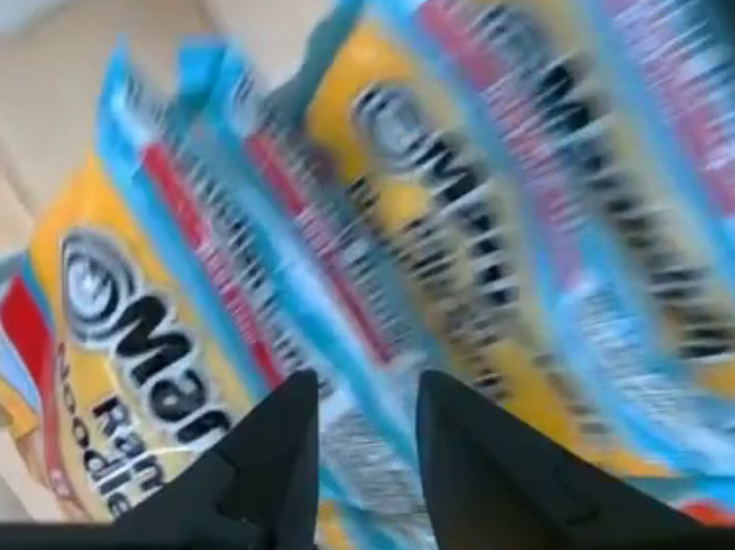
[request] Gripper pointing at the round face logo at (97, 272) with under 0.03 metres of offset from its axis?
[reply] no
